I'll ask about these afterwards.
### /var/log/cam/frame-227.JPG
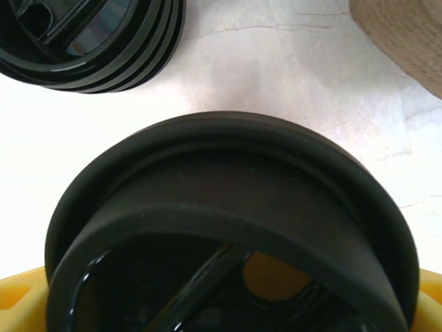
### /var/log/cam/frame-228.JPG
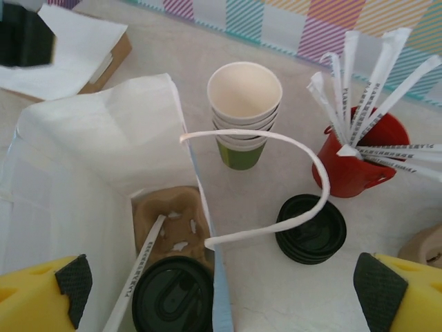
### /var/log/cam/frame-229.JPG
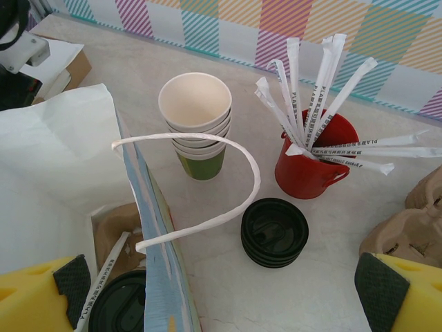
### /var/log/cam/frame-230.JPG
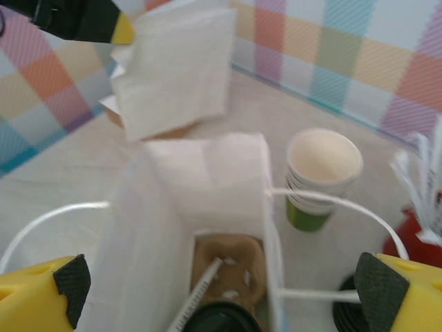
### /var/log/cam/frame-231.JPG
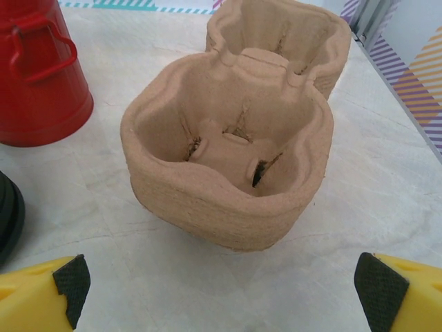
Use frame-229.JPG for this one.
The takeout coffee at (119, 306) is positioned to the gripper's left.
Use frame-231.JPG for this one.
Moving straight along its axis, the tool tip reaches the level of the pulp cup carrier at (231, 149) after ten centimetres.
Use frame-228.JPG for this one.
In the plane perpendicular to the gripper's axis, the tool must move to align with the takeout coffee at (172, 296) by five centimetres to the left and sixteen centimetres down.
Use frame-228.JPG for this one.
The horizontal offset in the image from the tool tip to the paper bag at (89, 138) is twelve centimetres to the left.
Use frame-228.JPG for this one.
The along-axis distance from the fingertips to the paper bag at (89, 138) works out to seventeen centimetres.
